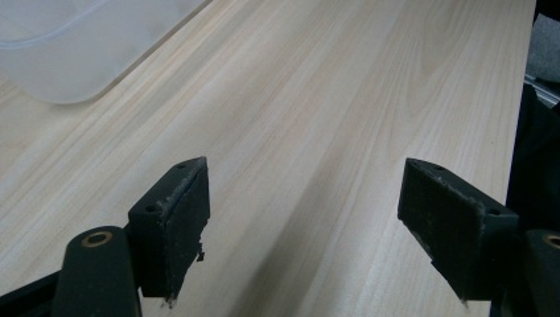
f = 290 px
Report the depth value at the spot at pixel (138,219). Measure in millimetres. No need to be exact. 64 millimeters
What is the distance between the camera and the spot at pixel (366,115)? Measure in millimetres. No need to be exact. 180 millimeters
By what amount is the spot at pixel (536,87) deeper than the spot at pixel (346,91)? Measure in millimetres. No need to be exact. 982 millimeters
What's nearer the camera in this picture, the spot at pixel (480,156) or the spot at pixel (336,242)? the spot at pixel (336,242)
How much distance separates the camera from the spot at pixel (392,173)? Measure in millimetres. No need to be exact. 165 millimeters
